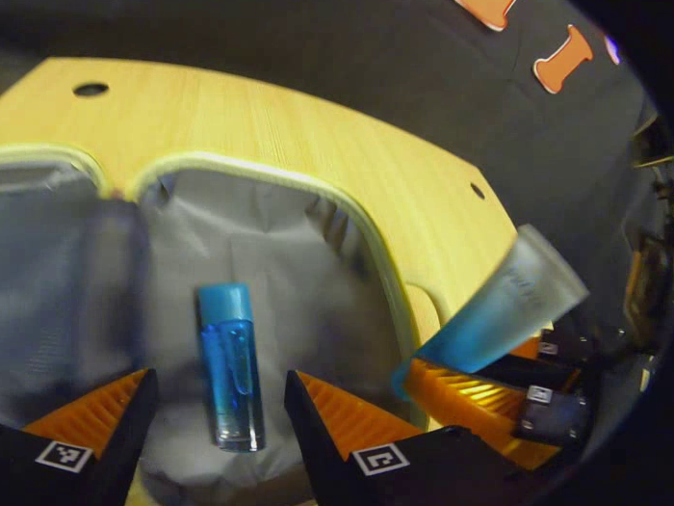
Which of the spot at (12,68) and the spot at (8,164) is at the greater distance from the camera?
The spot at (12,68)

Is the spot at (347,237) nearer the camera than the spot at (41,150), or is it the reverse?
The spot at (41,150)

what depth is the spot at (51,389) at
4.5 inches

Let me know the depth of the spot at (258,284).
11.0 inches

Can you tell how far the spot at (300,124) is from the camera?
19.9 inches

What's the as-the-crow-flies distance from the spot at (347,237) to the spot at (258,284)?
4.2 inches

